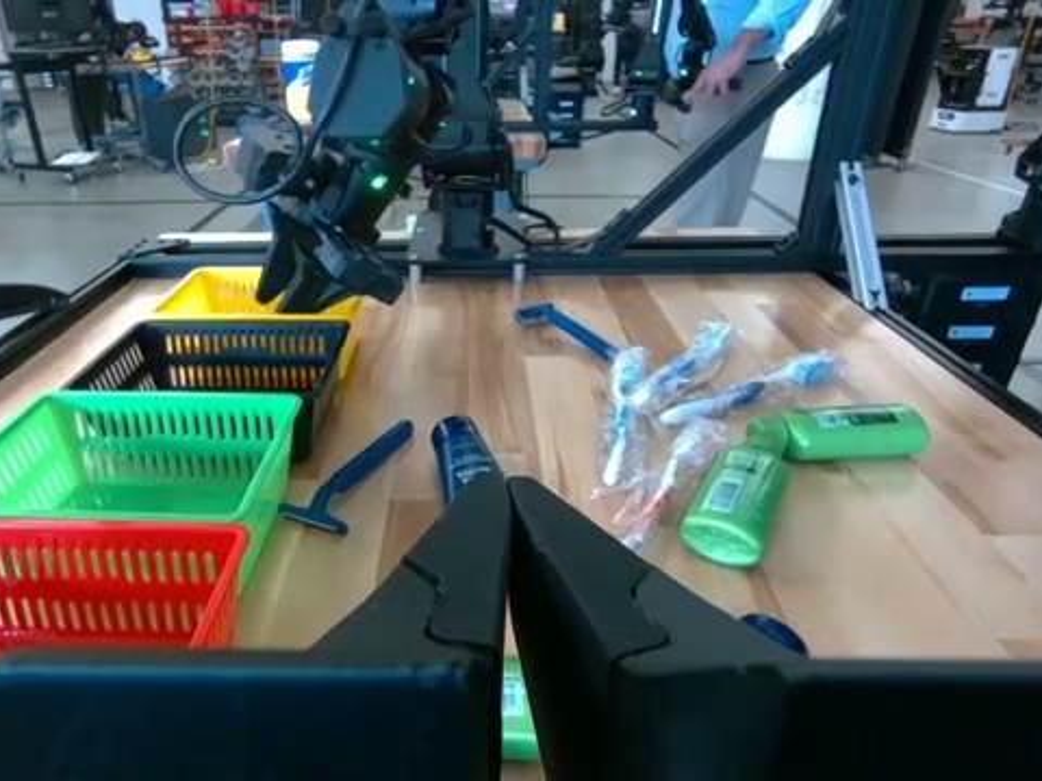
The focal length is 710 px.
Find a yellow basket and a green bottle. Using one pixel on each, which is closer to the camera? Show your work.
Yellow basket: pixel (213, 293), depth ~ 61.1 cm
Green bottle: pixel (875, 430), depth ~ 40.9 cm
Comparison: 40.9 < 61.1
Answer: green bottle
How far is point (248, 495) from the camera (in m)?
0.314
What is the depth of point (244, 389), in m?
0.514
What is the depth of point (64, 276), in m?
3.421
